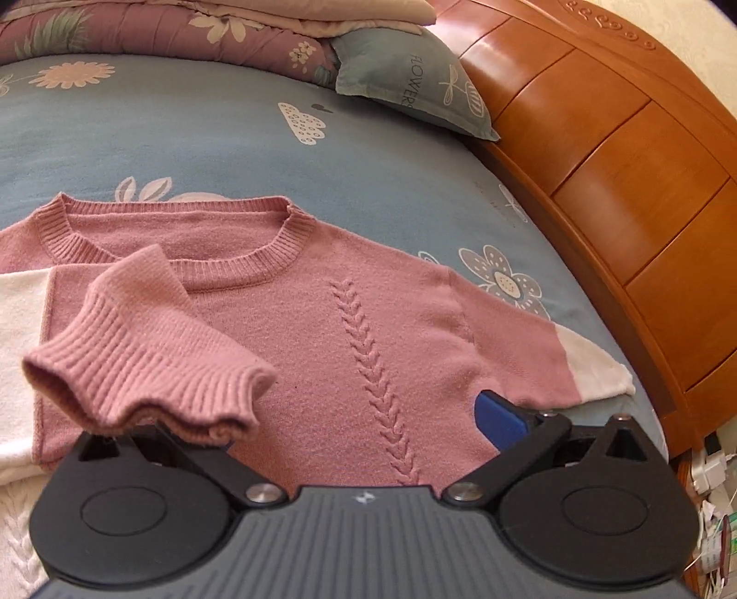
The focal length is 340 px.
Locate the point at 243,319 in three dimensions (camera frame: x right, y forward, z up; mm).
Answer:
(-76, 208, -5)

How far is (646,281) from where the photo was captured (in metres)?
0.516

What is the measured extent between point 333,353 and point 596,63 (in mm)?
954

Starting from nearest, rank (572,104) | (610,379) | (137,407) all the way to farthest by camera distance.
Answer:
(137,407)
(610,379)
(572,104)

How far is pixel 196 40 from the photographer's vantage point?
0.431m

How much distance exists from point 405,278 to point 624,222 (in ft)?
1.883

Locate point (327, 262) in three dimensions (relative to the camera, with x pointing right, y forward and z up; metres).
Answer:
(-0.031, 0.280, 0.040)

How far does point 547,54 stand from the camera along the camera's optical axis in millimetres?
630

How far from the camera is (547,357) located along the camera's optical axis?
0.358 m

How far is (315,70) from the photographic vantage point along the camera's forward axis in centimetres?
58.3

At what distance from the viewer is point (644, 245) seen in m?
0.514

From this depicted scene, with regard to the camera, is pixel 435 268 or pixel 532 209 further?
pixel 532 209

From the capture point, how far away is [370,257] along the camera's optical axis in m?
0.308

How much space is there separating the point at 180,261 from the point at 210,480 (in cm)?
17.8

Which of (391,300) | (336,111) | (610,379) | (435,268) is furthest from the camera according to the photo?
(336,111)

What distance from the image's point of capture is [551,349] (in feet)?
1.224

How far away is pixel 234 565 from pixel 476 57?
1131 millimetres

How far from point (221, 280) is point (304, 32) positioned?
26.05 inches

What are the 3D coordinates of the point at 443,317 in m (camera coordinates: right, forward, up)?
(0.071, 0.303, -0.006)

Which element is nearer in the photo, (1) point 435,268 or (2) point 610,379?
(1) point 435,268

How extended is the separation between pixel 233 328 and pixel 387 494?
16.5cm

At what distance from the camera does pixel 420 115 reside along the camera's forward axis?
66.3 centimetres

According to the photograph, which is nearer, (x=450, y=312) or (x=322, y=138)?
(x=450, y=312)
